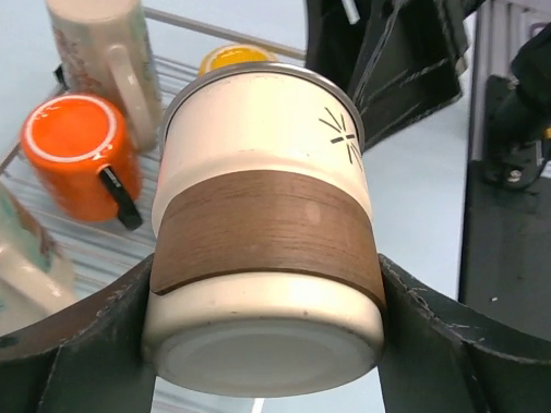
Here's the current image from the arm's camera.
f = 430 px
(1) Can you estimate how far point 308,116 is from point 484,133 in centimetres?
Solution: 52.2 cm.
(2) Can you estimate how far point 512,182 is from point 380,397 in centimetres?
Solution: 31.4 cm.
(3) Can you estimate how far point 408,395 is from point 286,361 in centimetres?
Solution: 3.2 cm.
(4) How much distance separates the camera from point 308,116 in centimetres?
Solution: 12.9 cm.
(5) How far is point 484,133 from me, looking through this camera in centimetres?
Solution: 57.0 cm.
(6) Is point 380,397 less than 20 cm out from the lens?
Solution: No.
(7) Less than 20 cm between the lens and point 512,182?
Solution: No.
